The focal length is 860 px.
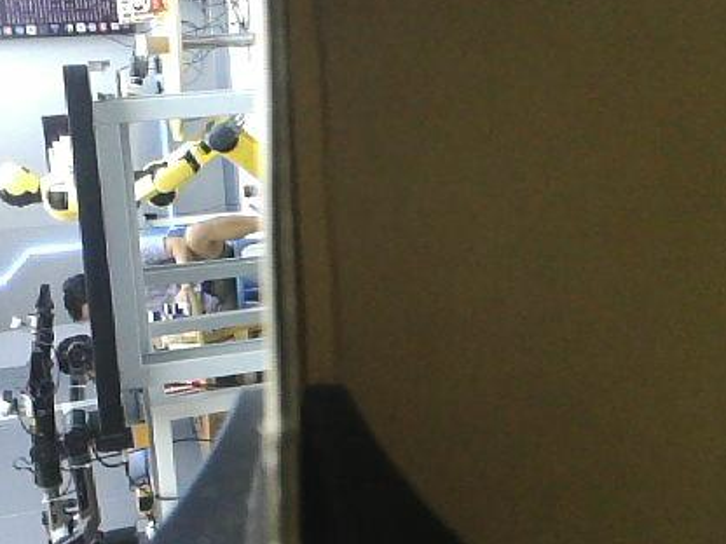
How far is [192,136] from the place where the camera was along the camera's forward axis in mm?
2847

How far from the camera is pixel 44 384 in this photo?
1.765 m

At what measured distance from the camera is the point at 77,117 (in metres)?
1.393

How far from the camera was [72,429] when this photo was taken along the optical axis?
175.0cm

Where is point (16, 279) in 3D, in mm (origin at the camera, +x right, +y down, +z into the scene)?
(-1992, 48, 4840)

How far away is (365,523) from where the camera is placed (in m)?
0.083

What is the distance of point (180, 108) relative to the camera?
1.504 metres

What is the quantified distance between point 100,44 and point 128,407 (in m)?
3.507

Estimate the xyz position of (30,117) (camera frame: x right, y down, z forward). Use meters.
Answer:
(-1.829, -0.851, 4.592)

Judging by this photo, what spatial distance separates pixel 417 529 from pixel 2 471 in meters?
4.528

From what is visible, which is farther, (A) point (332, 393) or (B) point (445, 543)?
(A) point (332, 393)

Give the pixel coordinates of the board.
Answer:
(554, 197)

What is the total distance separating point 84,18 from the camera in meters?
4.497

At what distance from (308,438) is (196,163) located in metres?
2.723

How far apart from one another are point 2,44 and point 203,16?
5.221 ft

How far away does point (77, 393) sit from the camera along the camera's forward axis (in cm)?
180.7
